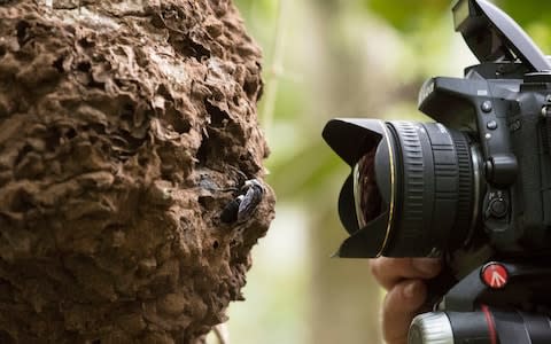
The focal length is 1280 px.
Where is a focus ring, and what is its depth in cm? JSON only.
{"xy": [412, 192], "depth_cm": 71.9}
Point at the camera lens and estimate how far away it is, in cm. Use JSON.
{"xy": [404, 187], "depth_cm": 72.0}
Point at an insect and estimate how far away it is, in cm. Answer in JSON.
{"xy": [243, 203], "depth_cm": 67.7}
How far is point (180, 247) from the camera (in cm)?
65.4
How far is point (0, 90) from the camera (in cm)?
63.1
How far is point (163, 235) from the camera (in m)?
0.647
